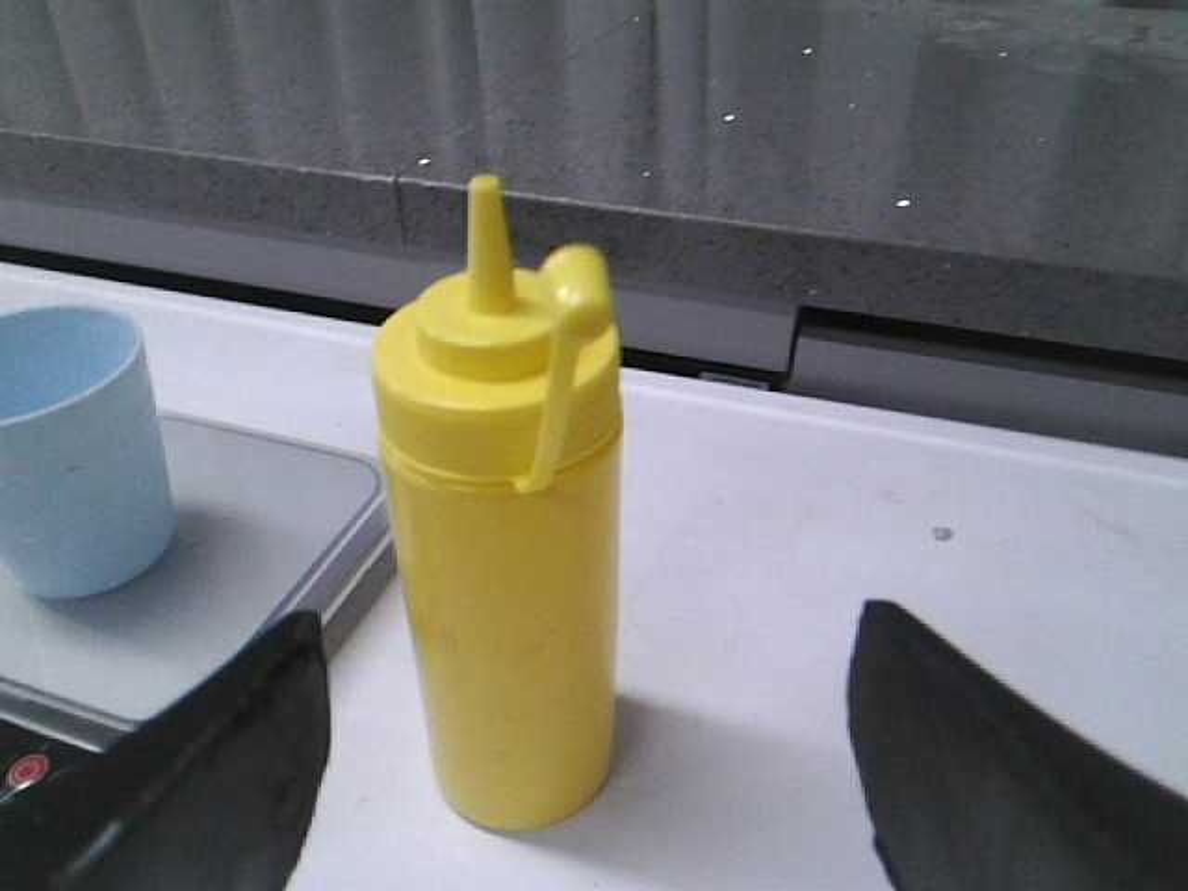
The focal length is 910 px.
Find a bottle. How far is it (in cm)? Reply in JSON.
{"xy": [496, 366], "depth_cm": 20.7}
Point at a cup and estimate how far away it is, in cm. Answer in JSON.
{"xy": [88, 518], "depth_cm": 30.4}
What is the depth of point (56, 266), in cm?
63.3
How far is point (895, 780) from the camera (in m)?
0.102
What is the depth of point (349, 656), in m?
0.353
